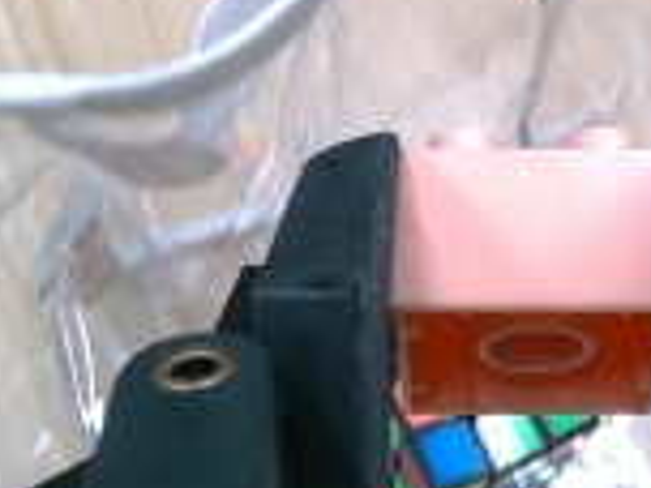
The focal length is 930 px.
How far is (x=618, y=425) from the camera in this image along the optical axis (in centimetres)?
33.0

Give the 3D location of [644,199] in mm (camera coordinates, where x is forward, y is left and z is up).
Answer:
(103, -37, 5)

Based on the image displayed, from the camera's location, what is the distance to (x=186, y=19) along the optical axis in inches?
16.70

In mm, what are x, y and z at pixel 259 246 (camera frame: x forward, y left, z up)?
(361, 24, 0)

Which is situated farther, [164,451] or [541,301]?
[541,301]

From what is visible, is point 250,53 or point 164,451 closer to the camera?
point 164,451

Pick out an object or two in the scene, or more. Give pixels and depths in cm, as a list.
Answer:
- pink block (541, 271): 9.7 cm

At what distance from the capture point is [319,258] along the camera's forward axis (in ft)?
0.257

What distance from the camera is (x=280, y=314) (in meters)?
0.074

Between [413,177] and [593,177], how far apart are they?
0.070 feet

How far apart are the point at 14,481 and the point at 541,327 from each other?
0.256m

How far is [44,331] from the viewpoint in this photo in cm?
34.3

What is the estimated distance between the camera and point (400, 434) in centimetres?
27.2

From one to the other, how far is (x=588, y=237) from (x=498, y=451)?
17.4 cm

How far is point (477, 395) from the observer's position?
115mm

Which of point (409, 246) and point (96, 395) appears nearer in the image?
point (409, 246)

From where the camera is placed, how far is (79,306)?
0.348 m

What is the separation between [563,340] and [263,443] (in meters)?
0.057
